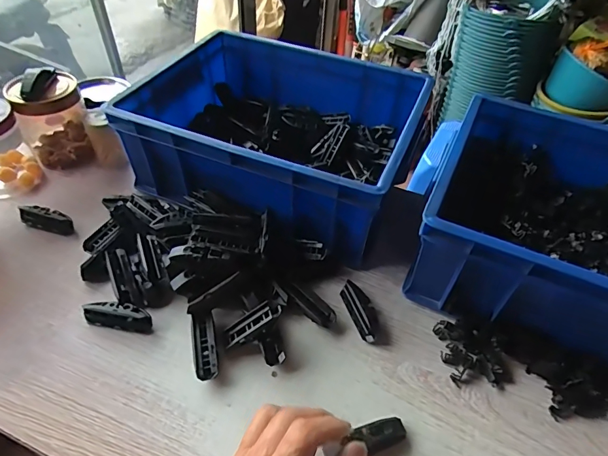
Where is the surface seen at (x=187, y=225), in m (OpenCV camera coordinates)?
(-0.129, -0.003, 0.459)

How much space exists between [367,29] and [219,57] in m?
1.267

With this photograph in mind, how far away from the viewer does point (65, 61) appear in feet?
6.319

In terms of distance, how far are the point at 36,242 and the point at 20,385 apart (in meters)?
0.186

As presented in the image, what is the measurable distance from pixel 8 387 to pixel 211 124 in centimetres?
44.3

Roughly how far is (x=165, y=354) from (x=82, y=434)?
9.1 centimetres

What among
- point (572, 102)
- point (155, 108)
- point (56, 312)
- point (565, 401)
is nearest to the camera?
point (565, 401)

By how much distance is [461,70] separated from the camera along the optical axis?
1.435 metres

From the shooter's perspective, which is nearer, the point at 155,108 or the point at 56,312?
the point at 56,312

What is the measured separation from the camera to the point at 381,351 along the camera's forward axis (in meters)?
0.417

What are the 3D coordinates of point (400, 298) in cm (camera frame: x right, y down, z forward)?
(10.8, 7.9, 46.4)

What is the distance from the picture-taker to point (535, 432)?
371 mm

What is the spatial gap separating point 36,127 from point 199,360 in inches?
17.57

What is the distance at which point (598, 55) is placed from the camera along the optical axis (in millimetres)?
1180

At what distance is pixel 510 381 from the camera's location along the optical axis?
0.399m

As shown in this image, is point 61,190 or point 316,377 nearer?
point 316,377

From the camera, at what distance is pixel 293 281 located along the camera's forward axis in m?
0.471

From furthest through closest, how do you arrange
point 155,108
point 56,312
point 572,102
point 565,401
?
point 572,102, point 155,108, point 56,312, point 565,401

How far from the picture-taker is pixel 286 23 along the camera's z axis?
189.4 cm

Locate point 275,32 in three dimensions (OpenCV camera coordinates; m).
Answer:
(-0.128, -0.881, 1.868)

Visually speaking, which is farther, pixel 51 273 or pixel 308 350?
pixel 51 273

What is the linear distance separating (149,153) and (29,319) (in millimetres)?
219

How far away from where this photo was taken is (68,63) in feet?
6.400
